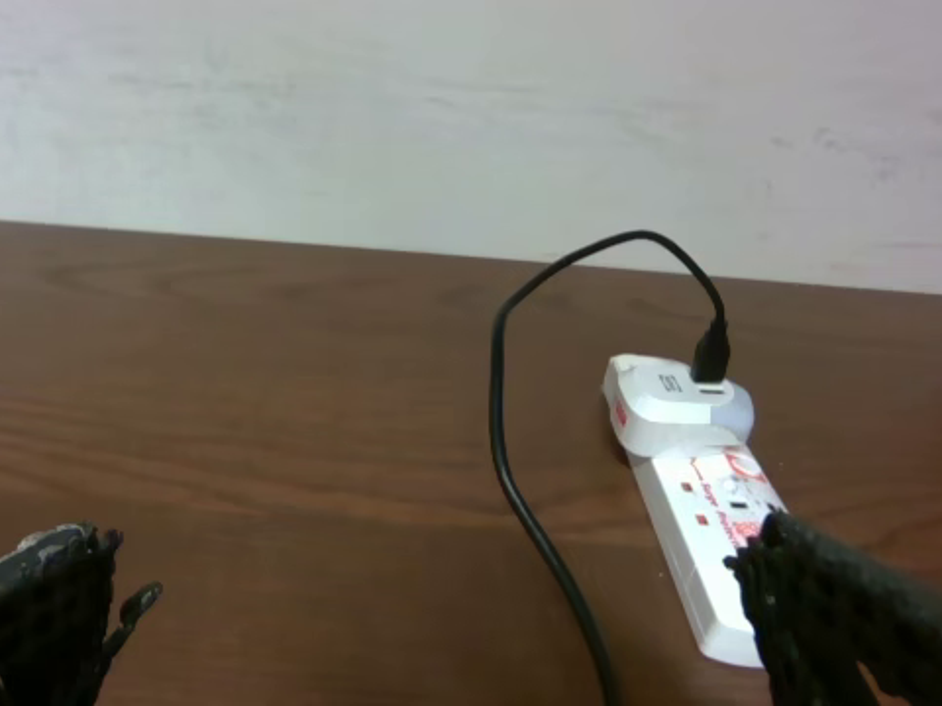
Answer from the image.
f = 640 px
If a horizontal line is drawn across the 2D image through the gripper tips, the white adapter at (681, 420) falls above it.
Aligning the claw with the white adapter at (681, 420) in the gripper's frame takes 13.6 cm right and 9.8 cm down.
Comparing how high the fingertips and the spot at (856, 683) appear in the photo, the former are higher.
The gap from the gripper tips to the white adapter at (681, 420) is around 27.1 cm.
